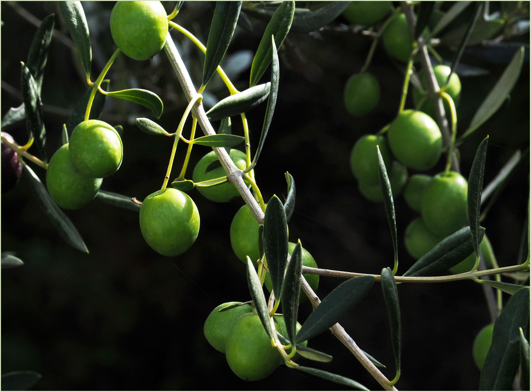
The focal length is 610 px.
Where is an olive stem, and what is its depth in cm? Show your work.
Position in the image: (204, 51)
Endpoints: (170, 20), (237, 93)
Apparent span = √((237 − 170)² + (93 − 20)²) = 99 px
Physical span ≈ 3.3 cm
Distance from the camera = focal length × physical span ÷ apparent span = 610 × 3.3 ÷ 99 = 20.3 cm
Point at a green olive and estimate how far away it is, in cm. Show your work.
Position in the image: (169, 221)
Endpoints: (164, 190), (175, 255)
Apparent span = √((175 − 164)² + (255 − 190)²) = 66 px
Physical span ≈ 2.1 cm
Distance from the camera = focal length × physical span ÷ apparent span = 610 × 2.1 ÷ 66 = 19.4 cm
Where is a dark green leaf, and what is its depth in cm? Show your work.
Position in the image: (269, 105)
Endpoints: (248, 171), (273, 37)
Apparent span = √((273 − 248)² + (171 − 37)²) = 136 px
Physical span ≈ 4.1 cm
Distance from the camera = focal length × physical span ÷ apparent span = 610 × 4.1 ÷ 136 = 18.4 cm
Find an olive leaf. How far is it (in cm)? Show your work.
Position in the image: (55, 212)
Endpoints: (22, 163), (85, 252)
Apparent span = √((85 − 22)² + (252 − 163)²) = 109 px
Physical span ≈ 4.4 cm
Distance from the camera = focal length × physical span ÷ apparent span = 610 × 4.4 ÷ 109 = 24.6 cm
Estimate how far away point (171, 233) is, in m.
0.189
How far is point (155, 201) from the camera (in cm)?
19.0
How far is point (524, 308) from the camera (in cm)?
17.2
